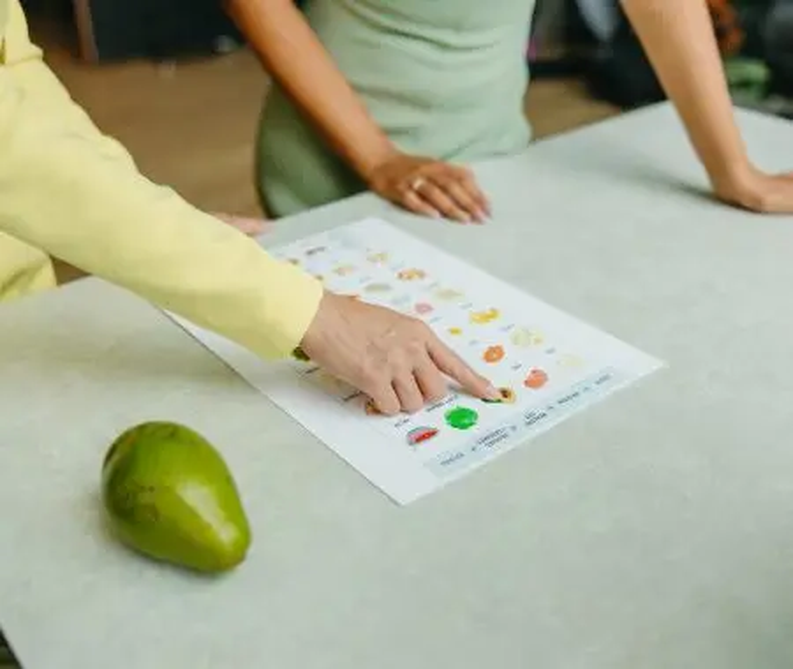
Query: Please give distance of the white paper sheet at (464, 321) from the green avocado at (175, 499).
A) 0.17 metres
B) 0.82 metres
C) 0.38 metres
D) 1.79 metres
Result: C
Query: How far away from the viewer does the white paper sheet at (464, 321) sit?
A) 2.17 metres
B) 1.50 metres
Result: B
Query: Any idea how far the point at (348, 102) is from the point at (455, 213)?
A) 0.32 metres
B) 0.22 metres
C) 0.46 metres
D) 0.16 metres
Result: B
